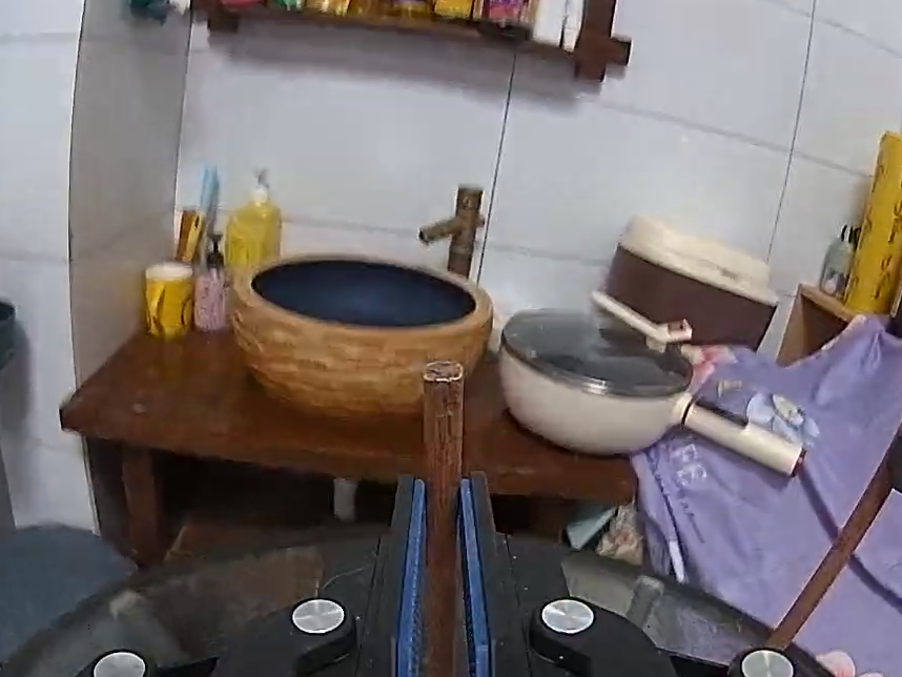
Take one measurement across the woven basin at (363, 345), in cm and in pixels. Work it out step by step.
Actual size ≈ 35.0 cm
Opposite edges: (233, 336), (490, 336)
Apparent size = 490 − 233 = 257 px
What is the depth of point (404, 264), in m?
1.101
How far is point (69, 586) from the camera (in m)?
0.764
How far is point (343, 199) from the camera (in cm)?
115.1
